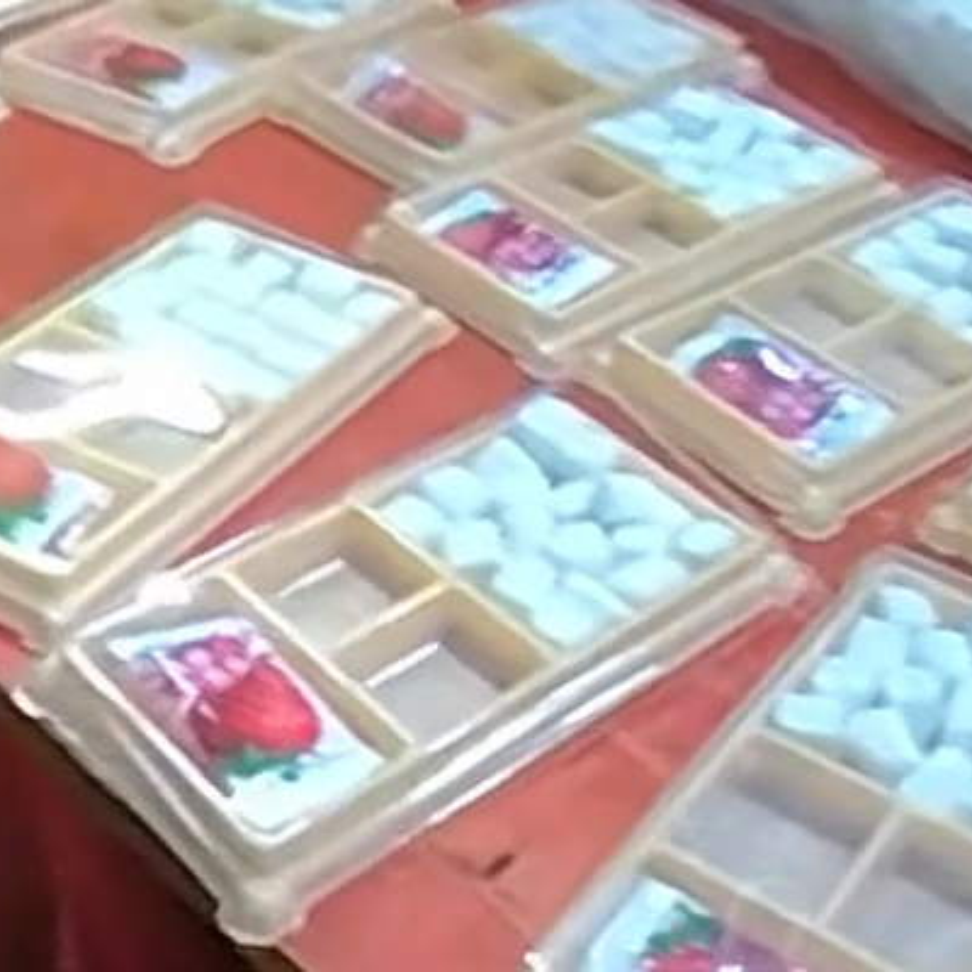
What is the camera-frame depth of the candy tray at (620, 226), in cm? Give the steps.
Edges: (356, 250), (880, 169)
Real span across the line of sight ≈ 14.6 cm
Span in the image = √((880 − 356)² + (250 − 169)²) = 530 px
Focal length ≈ 1750 px
Distance from the camera = focal length × real span ÷ span in the image = 1750 × 14.6 ÷ 530 = 48.2 cm
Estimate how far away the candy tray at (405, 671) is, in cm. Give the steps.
Edges: (140, 818), (661, 464)
Real span across the line of sight ≈ 12.6 cm
Span in the image = √((661 − 140)² + (818 − 464)²) = 630 px
Distance from the camera = focal length × real span ÷ span in the image = 1750 × 12.6 ÷ 630 = 35.0 cm
